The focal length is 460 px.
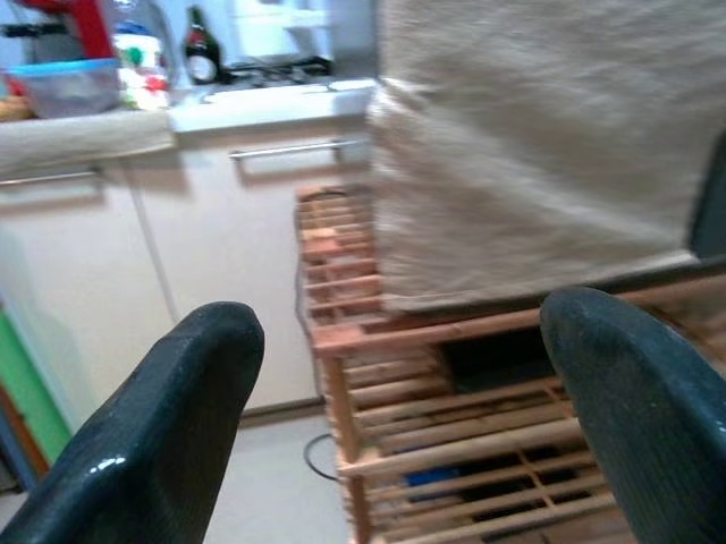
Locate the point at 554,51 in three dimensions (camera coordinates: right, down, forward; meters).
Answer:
(0.136, -0.161, 0.333)

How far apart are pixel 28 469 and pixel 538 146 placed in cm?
109.6

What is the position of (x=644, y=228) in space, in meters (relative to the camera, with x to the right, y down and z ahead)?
(0.256, -0.042, 0.422)

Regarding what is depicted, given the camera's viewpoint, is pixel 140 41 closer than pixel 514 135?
No

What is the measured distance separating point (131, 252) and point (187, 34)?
1.495 ft

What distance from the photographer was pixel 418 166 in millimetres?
364

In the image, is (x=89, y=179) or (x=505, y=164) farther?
(x=89, y=179)

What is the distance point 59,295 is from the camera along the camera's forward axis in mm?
884

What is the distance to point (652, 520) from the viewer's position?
0.224ft

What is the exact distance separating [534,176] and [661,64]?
11.9cm

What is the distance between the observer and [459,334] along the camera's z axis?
43.7 centimetres

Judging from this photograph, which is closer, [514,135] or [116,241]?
[514,135]

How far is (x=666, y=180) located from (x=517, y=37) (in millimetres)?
192

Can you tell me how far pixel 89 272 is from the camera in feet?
2.85

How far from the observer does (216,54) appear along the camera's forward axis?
0.93 m

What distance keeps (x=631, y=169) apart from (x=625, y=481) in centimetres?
38.4

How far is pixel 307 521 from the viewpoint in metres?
0.88

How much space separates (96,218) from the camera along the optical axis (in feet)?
2.71

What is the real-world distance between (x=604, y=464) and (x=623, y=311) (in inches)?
1.06

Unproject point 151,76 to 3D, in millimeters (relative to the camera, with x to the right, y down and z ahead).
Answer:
(-356, -329, 770)

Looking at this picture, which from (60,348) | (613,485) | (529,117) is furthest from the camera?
(60,348)

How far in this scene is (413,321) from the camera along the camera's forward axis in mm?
435

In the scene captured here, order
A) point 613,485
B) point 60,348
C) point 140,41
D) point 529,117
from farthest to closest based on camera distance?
point 60,348 > point 140,41 > point 529,117 > point 613,485
